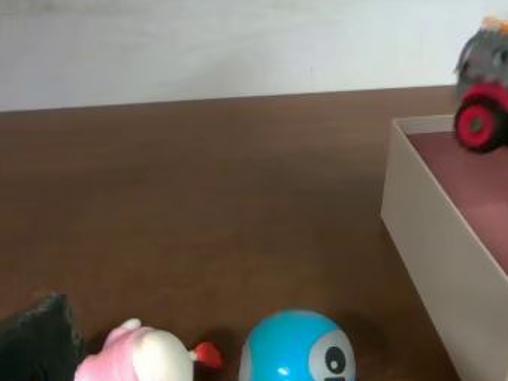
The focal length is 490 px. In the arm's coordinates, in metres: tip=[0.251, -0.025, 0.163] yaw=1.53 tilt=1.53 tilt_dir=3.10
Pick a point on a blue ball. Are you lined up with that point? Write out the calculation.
Blue ball: pixel (298, 366)
Spot straight below the gripper: below the picture
Gap right in the picture ≈ -0.003 m
Gap up in the picture ≈ 0.081 m
Picture right, in the arm's axes = (cos(yaw), sin(yaw)) = (cos(1.53), sin(1.53)) = (0.041, 0.999)
Picture up, in the arm's axes = (-sin(yaw), cos(yaw)) = (-0.999, 0.041)
Move = gap right · picture right + gap up · picture up = -0.003 · (0.041, 0.999) + 0.081 · (-0.999, 0.041) = (-0.081, 0.000) m
New position = tip + move = (0.251, -0.025) + (-0.081, 0.000) = (0.170, -0.025) m
Length of the move = √((-0.081)² + 0.000²) = 0.081 m
Lined up (within 0.02 m)? 0.081 ≥ 0.02, so no
